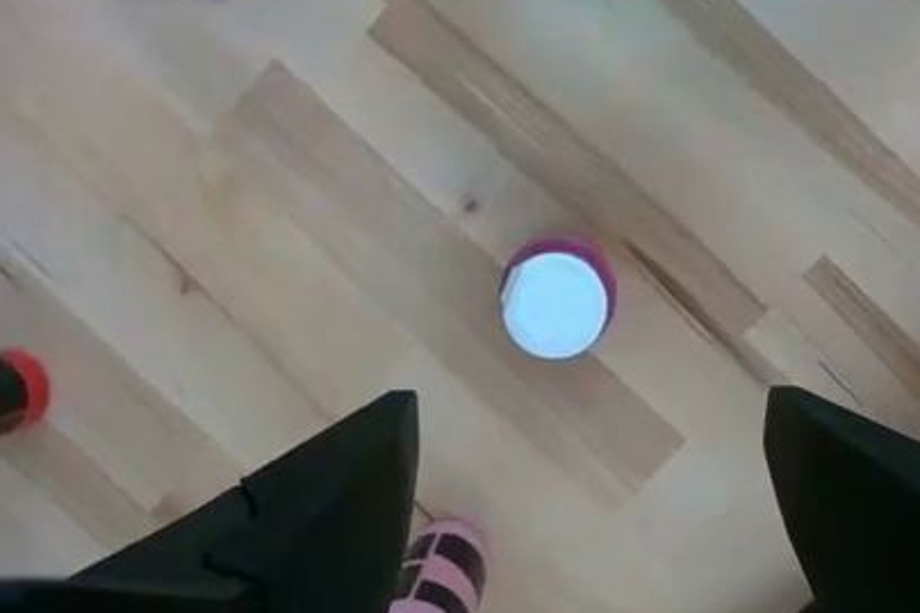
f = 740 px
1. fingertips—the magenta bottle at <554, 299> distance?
Approximately 8.1 centimeters
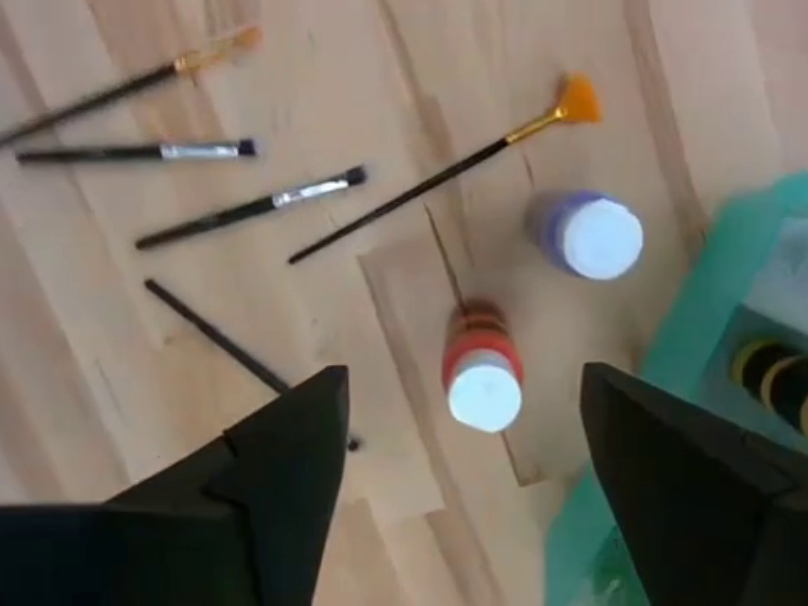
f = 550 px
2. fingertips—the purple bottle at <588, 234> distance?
Approximately 9.5 centimeters
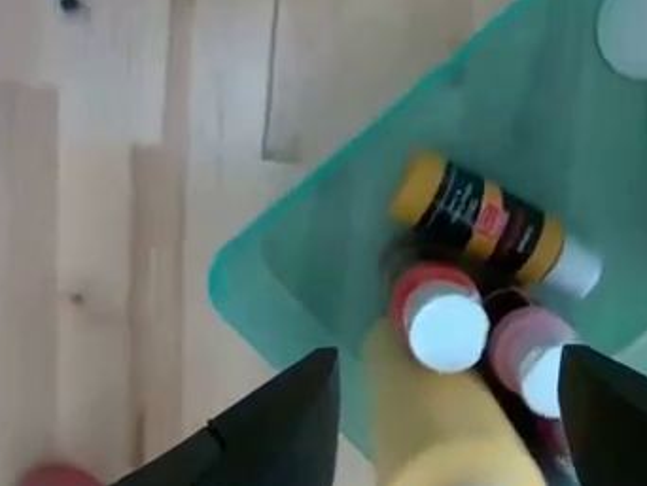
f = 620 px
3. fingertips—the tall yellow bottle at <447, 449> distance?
Approximately 7.0 centimeters
